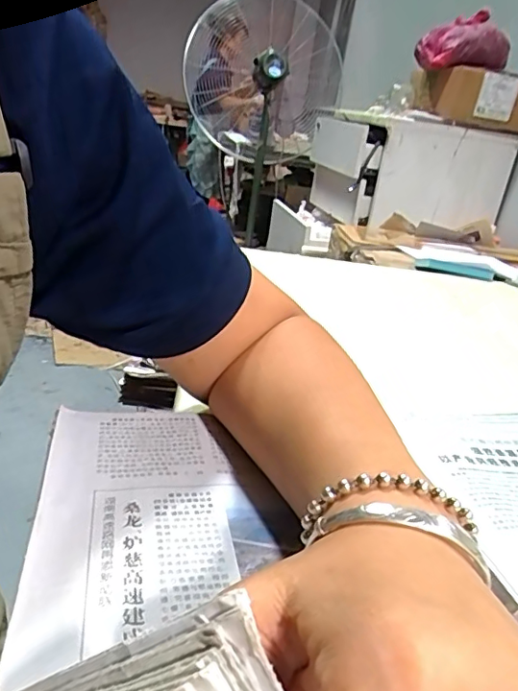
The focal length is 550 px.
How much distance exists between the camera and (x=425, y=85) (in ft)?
5.176

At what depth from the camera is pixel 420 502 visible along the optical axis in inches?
6.72

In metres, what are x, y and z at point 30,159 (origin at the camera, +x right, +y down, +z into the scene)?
(-0.081, -0.066, 0.195)

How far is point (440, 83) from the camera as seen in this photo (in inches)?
59.32

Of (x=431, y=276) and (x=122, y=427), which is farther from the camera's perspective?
(x=431, y=276)

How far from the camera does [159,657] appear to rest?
4.18 inches

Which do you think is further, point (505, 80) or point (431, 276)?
point (505, 80)

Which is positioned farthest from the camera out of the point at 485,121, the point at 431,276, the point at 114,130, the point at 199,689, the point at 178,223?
the point at 485,121

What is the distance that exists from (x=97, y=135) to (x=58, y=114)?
0.019 meters

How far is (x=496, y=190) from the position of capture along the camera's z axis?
1.639 meters

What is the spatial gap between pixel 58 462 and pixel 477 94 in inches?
59.84

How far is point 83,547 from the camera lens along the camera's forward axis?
22.1 cm

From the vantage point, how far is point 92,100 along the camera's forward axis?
0.706ft

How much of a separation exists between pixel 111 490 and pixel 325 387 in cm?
11.0

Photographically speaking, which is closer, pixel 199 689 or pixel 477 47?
pixel 199 689

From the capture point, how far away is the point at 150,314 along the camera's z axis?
0.259 m

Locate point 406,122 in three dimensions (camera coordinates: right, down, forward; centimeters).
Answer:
(39.3, -59.7, 147.9)

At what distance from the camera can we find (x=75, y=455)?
273 millimetres

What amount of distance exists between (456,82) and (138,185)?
1486 mm

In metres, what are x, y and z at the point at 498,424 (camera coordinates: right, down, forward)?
(0.159, 0.053, 0.366)

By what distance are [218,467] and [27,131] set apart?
173 millimetres

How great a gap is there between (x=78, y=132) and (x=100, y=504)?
0.157 meters

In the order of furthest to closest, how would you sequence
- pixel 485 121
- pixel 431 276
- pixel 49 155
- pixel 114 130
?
1. pixel 485 121
2. pixel 431 276
3. pixel 114 130
4. pixel 49 155
